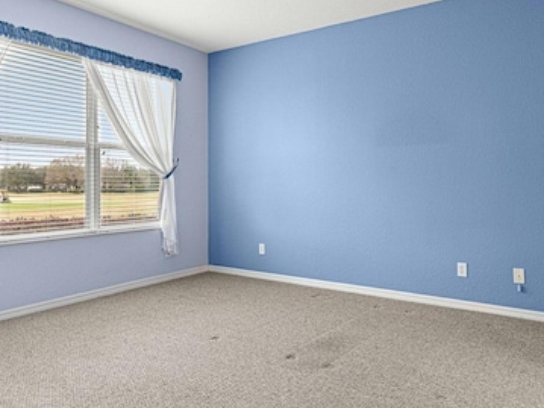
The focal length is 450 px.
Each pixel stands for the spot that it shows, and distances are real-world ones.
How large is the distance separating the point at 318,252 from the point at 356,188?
0.78m

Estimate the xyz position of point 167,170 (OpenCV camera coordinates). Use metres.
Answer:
(-1.10, -0.36, 4.85)

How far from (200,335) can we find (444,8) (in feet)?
10.8

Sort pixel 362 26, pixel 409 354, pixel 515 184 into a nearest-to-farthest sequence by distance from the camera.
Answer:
pixel 409 354, pixel 515 184, pixel 362 26

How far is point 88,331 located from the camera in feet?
11.0

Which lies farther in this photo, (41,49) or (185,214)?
(185,214)

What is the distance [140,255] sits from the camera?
468cm

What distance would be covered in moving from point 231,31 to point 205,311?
2.76 metres

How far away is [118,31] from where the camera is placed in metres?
4.34

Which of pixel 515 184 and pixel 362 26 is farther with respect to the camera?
pixel 362 26

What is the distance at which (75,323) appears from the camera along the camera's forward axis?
11.6 ft

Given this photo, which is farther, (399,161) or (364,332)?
(399,161)

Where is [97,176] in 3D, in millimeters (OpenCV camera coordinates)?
(-1626, -267, 4335)

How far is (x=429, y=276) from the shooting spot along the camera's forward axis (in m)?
3.96

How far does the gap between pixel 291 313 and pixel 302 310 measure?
123 mm

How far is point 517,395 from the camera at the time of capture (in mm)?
2286

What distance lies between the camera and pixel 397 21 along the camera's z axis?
399 centimetres

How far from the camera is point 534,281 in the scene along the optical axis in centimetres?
347

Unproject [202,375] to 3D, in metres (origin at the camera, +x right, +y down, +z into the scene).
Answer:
(-0.38, 0.94, 2.60)

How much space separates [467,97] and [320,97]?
143cm

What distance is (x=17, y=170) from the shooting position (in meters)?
3.75

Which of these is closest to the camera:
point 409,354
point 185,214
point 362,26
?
point 409,354

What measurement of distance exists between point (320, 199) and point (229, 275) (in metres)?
1.44
